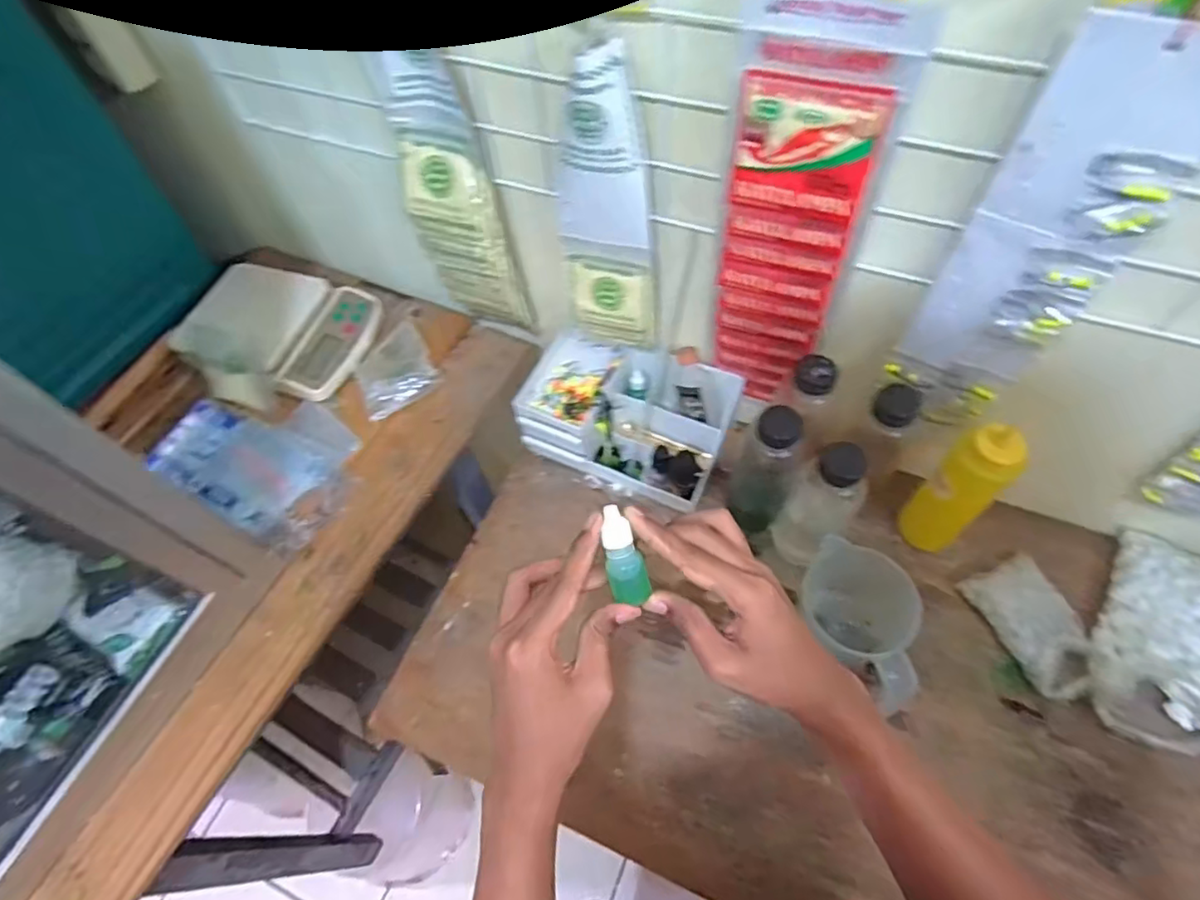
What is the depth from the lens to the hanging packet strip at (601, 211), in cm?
57.8
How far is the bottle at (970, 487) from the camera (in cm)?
62.6
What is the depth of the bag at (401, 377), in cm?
74.7
